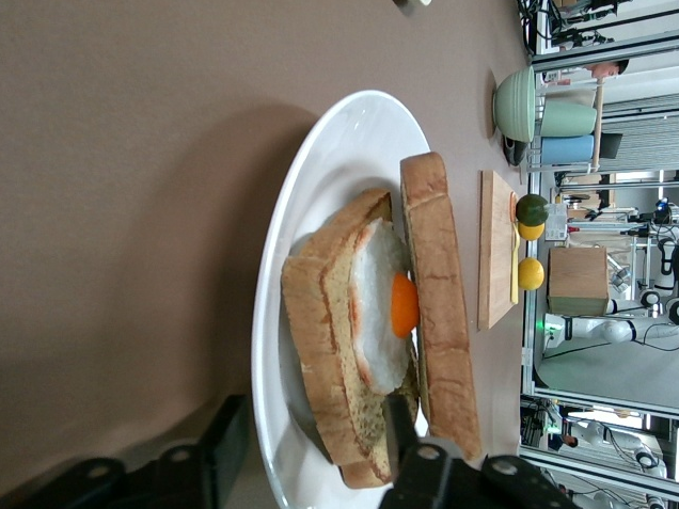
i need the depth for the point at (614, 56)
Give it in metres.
Approx. 1.092 meters

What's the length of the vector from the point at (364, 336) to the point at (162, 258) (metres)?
Approx. 0.093 meters

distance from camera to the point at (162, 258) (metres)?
Approx. 0.136 meters

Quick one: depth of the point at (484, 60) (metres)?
Approx. 0.608 meters

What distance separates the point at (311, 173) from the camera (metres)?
Approx. 0.170 meters

